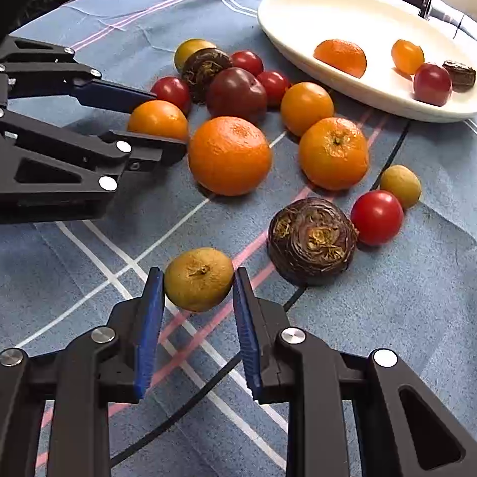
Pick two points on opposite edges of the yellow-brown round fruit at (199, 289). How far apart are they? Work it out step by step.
Physical size ≈ 2.6 cm
Endpoints: (199, 248), (199, 312)
Size in the image = 312 - 248 = 64 px
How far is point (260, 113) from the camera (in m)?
0.20
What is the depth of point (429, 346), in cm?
11.5
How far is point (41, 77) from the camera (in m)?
0.15
